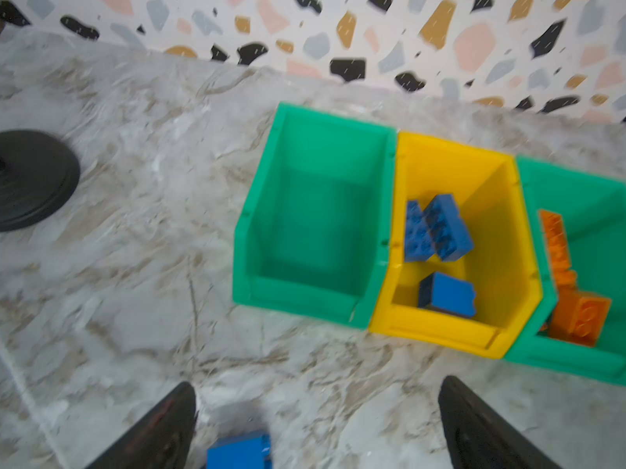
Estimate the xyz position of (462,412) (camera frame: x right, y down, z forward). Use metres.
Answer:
(0.045, 0.050, 0.076)

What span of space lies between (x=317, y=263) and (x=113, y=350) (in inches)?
7.78

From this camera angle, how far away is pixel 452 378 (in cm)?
8.6

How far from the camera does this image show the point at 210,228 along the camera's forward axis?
0.287 meters

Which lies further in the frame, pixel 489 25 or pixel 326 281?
pixel 489 25

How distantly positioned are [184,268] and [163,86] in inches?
10.15

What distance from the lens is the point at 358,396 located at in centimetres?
23.1

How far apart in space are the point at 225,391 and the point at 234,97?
342 mm

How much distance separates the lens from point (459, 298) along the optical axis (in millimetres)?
239

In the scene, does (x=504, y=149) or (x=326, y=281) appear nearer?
(x=326, y=281)

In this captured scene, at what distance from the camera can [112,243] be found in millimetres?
271

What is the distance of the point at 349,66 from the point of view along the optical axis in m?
0.417

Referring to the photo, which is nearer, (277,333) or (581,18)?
(277,333)

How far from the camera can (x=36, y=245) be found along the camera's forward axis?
0.263 metres

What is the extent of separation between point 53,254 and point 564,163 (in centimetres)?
64.5

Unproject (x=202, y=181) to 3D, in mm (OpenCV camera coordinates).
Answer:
(-129, -57, 312)

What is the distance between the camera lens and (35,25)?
15.90 inches

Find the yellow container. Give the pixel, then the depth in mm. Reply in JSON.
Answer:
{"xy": [486, 190], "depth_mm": 279}
